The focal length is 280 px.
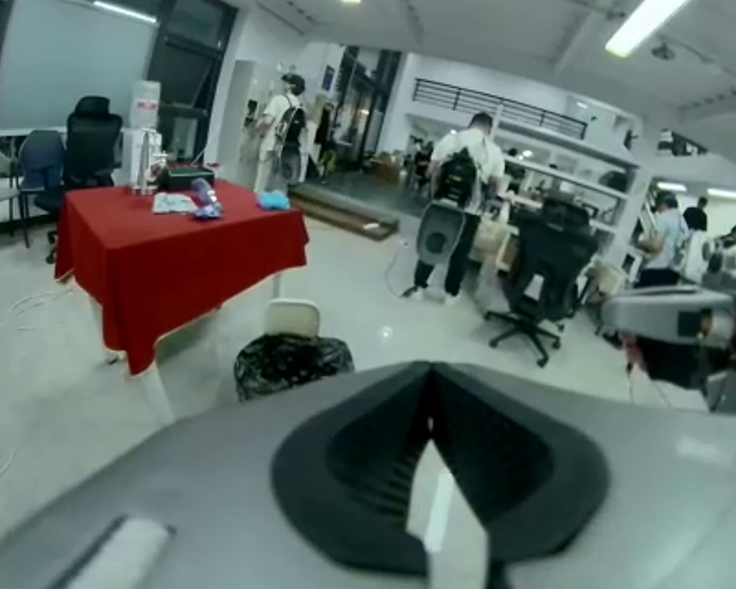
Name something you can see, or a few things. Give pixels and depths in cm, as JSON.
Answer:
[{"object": "plastic bag", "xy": [292, 362], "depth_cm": 96.1}]

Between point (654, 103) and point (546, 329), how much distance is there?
3.483m

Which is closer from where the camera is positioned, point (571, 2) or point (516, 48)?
point (571, 2)

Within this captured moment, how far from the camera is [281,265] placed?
49.49 inches

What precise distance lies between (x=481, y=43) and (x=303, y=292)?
12.363 feet

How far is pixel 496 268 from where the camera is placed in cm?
230.6

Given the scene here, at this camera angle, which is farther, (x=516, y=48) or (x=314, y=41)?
(x=314, y=41)

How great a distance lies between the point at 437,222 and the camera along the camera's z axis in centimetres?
192.6

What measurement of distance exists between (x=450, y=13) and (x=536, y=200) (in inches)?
99.02

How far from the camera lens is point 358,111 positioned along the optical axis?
4.672 m

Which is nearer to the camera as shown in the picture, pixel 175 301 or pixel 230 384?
pixel 175 301

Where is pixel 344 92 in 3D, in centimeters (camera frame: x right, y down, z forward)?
(-61.6, -386.3, 453.4)

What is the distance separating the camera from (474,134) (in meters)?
1.691

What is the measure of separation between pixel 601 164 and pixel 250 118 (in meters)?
4.576

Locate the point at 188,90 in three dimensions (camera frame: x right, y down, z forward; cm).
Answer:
(-240.9, -236.5, 268.4)

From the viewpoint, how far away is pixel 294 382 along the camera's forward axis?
95.1cm

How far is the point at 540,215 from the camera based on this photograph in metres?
1.462

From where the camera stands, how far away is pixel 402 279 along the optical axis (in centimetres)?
267.2
